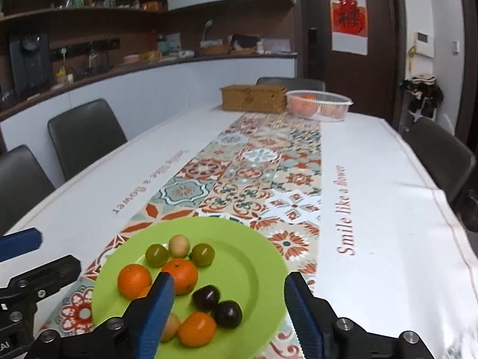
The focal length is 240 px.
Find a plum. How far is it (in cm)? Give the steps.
Position in the image: (228, 313)
Edge pixels: (213, 315), (242, 315)
Size in pixels = 242 - 213 = 29 px
Real size ~ 2.6 cm
Depth = focal length * real size / size in pixels = 240 * 2.6 / 29 = 21.5 cm
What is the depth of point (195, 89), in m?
1.850
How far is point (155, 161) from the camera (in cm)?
56.2
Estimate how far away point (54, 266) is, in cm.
11.4
